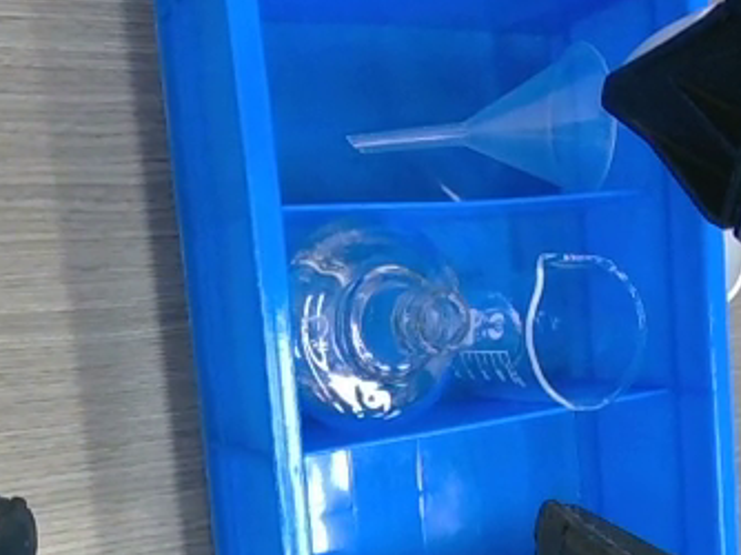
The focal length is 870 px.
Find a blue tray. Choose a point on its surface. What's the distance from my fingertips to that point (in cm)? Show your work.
Where the fingertips would meet: at (281, 513), depth: about 14.9 cm
Blue tray: at (376, 547), depth: about 37.5 cm
Ahead = object depth - fingertip depth = 37.5 - 14.9 = 22.6 cm
Right of the fingertips: about 3.5 cm
Down from the fingertips: about 4.2 cm
Total distance = sqrt(ahead^2 + right^2 + down^2) = sqrt(22.6^2 + 3.5^2 + 4.2^2) = 23.3 cm
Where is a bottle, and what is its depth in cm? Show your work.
Position in the image: (380, 323)
Edge pixels: (380, 229), (380, 418)
Span in the image = 418 - 229 = 189 px
Actual span: about 6.7 cm
Distance = focal length * actual span / span in the image = 870 * 6.7 / 189 = 30.8 cm
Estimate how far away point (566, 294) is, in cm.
38.3
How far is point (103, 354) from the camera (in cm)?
32.5
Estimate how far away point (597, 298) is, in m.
0.368
